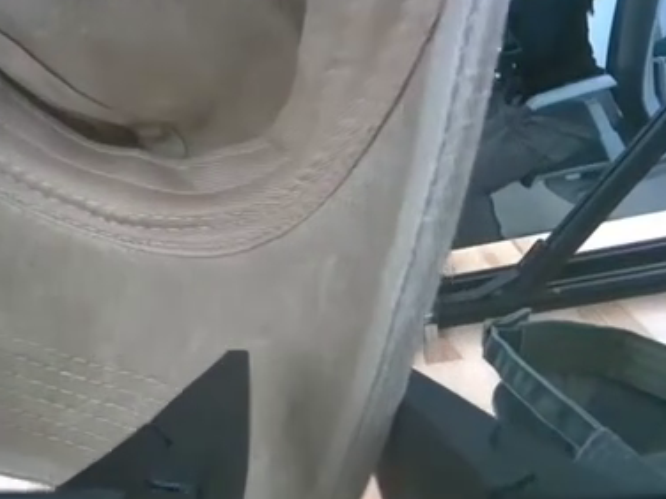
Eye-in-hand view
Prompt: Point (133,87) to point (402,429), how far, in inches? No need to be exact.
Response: roughly 4 inches

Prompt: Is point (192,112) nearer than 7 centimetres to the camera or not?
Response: no

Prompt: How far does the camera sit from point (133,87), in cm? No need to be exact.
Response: 14 centimetres.

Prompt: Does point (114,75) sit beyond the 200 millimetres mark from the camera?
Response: no

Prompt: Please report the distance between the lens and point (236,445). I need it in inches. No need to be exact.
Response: Its depth is about 3 inches.

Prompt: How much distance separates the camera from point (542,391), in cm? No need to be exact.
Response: 28 centimetres.

